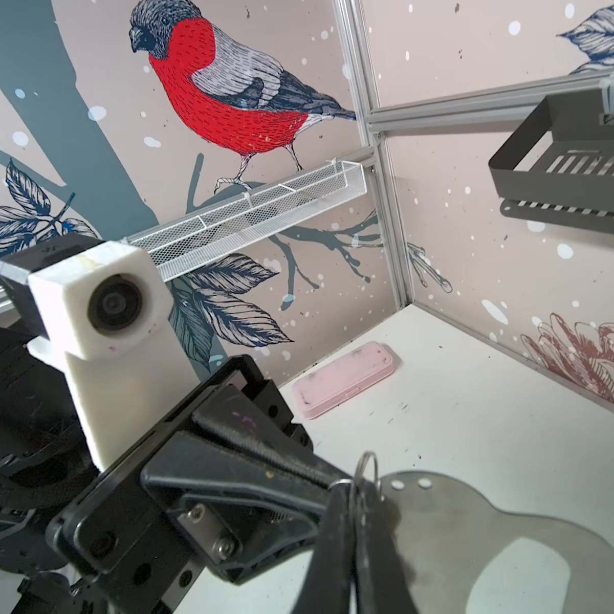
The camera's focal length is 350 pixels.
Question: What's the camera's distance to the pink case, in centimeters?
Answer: 69.4 cm

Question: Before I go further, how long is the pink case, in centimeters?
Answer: 20.2 cm

